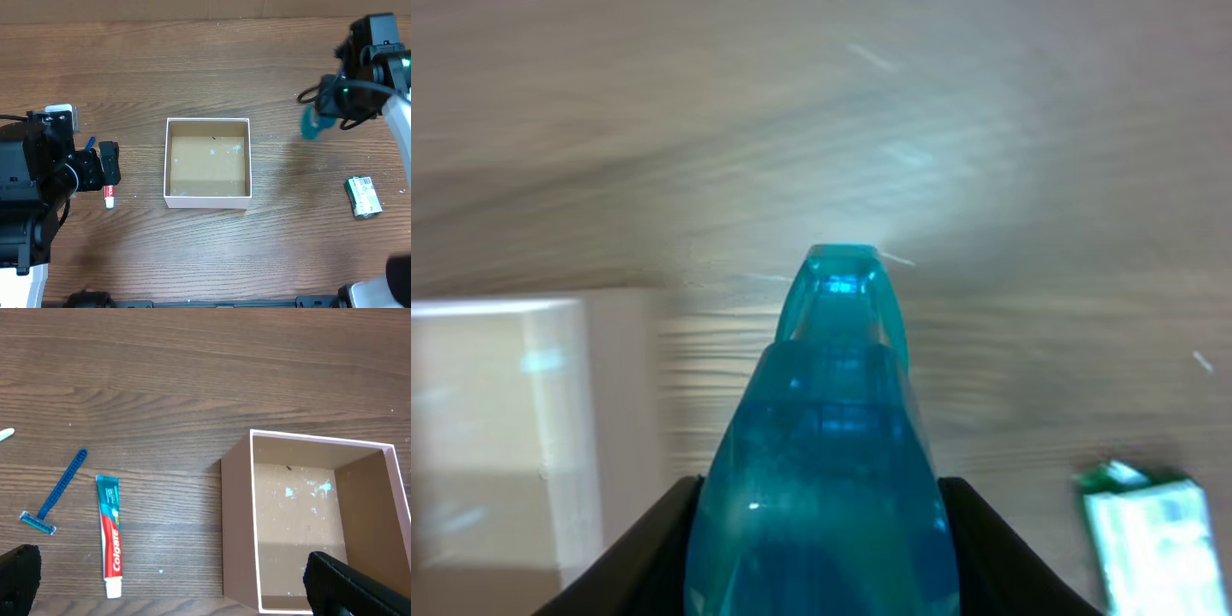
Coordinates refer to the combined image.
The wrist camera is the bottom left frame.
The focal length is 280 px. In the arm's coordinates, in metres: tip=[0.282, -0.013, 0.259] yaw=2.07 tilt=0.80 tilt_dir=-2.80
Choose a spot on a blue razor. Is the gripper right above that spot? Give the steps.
Blue razor: pixel (56, 496)
Where the gripper would land: (134, 559)
Gap right in the image ≈ -0.101 m
Gap up in the image ≈ 0.073 m
Image right, in the arm's axes = (cos(yaw), sin(yaw)) = (cos(2.07), sin(2.07)) = (-0.479, 0.878)
Image up, in the arm's axes = (-sin(yaw), cos(yaw)) = (-0.878, -0.479)
Move = gap right * image right + gap up * image up = -0.101 * (-0.479, 0.878) + 0.073 * (-0.878, -0.479) = (-0.016, -0.124) m
Goal = tip + move = (0.282, -0.013) + (-0.016, -0.124) = (0.266, -0.137) m
Distance to move = sqrt((-0.016)^2 + (-0.124)^2) = 0.125 m
Lined up (within 0.02 m)? 0.125 >= 0.02, so no
